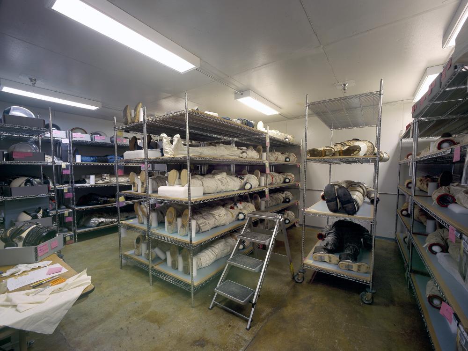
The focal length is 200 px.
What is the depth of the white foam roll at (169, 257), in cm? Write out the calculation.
Edges: (168, 250), (169, 266)
Real size ≈ 22.2 cm
Apparent size = √((169 - 168)² + (266 - 250)²) = 16 px
Depth = focal length · real size / apparent size = 200 · 22.2 / 16 = 277.5 cm
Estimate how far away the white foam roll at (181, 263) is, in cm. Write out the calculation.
Edges: (180, 254), (180, 271)
Real size ≈ 21.9 cm
Apparent size = 271 - 254 = 17 px
Depth = focal length · real size / apparent size = 200 · 21.9 / 17 = 257.6 cm
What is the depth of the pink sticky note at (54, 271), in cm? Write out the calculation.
Edges: (46, 272), (62, 269)
Real size ≈ 12.2 cm
Apparent size = √((62 - 46)² + (272 - 269)²) = 16 px
Depth = focal length · real size / apparent size = 200 · 12.2 / 16 = 152.5 cm
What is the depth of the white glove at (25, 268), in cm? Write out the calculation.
Edges: (0, 275), (51, 260)
Real size ≈ 41.9 cm
Apparent size = √((51 - 0)² + (275 - 260)²) = 53 px
Depth = focal length · real size / apparent size = 200 · 41.9 / 53 = 158.1 cm
